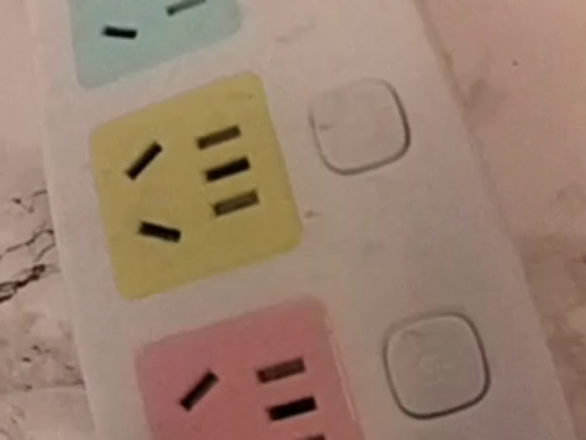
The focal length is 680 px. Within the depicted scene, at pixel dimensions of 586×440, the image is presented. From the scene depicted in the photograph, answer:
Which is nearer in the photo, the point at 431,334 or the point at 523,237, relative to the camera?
the point at 431,334

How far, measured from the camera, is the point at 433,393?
0.102 metres

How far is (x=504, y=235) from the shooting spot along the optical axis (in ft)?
0.350

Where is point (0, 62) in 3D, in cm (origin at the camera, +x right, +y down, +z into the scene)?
(-7.9, -4.3, 17.0)

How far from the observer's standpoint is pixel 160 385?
111 millimetres

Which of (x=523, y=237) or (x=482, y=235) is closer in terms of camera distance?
(x=482, y=235)

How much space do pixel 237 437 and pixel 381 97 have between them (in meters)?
0.061

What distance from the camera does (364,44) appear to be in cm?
11.8

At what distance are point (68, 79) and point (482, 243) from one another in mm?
84

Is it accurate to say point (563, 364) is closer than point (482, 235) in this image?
No

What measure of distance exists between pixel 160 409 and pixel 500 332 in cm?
5.7

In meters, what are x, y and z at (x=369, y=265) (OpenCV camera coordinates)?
(0.012, 0.007, 0.109)

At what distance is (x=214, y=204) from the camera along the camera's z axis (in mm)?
116

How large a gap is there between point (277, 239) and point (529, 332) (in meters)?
0.044

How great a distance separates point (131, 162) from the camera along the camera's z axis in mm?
121

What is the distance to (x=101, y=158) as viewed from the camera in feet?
0.402

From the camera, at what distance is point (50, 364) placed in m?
0.147

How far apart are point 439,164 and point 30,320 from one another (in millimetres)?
100

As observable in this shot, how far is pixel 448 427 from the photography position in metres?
0.100

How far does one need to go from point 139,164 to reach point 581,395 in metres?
0.096

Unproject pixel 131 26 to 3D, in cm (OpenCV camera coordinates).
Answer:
(-3.2, -3.8, 12.8)
